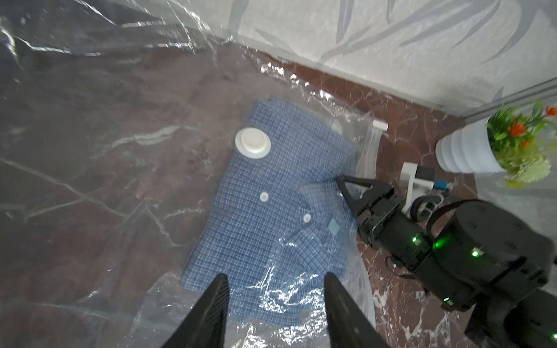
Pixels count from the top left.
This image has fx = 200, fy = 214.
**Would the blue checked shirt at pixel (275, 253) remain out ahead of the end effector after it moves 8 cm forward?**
Yes.

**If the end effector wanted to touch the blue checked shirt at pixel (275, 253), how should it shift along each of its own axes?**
Left: 0.3 cm, down: 12.7 cm, forward: 13.1 cm.

